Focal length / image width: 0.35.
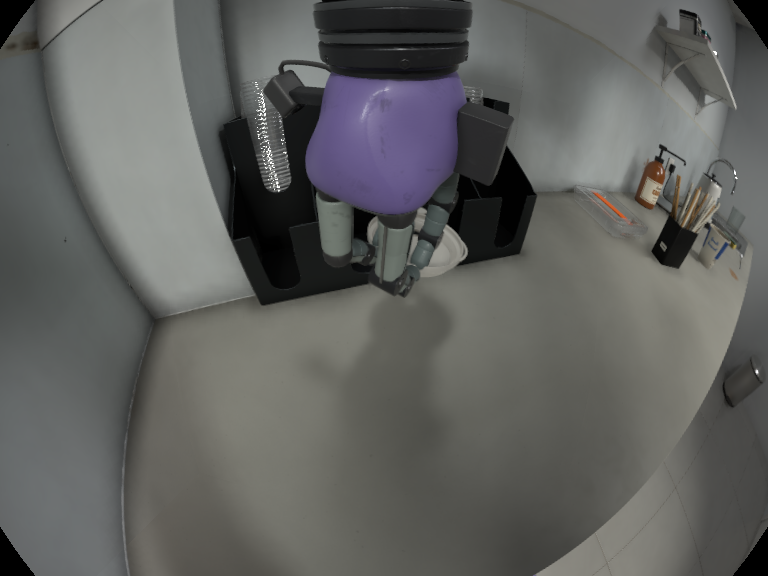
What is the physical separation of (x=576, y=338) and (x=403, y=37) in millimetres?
354

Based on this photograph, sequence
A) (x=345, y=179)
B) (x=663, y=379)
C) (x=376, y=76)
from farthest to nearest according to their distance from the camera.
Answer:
(x=663, y=379) → (x=345, y=179) → (x=376, y=76)

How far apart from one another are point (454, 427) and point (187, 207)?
0.361 meters

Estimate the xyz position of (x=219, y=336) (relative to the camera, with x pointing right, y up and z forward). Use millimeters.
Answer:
(-211, -62, 302)

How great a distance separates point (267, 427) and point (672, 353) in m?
0.551

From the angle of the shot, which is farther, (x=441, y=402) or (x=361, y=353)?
(x=361, y=353)

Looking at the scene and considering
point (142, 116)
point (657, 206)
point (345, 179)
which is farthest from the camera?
point (657, 206)

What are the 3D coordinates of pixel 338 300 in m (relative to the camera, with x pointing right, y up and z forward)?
(-0.058, -0.016, 0.343)

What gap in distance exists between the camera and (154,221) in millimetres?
235

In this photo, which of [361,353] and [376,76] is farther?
[361,353]

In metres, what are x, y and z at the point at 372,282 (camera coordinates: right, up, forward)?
(-0.007, 0.003, 0.159)

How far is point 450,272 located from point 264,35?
0.459 m

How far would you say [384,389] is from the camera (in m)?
0.255

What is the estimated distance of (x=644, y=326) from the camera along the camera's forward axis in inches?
10.99

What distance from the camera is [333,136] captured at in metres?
0.087

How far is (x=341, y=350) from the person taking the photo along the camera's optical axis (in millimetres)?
289

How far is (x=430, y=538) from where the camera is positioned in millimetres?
150

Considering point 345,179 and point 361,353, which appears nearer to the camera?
point 345,179

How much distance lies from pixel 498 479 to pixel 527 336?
0.169m

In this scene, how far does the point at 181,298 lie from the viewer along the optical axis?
0.317m

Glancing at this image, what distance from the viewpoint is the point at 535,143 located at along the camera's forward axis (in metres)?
0.493

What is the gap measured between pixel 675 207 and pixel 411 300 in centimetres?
60.1

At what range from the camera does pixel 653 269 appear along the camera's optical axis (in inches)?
14.64
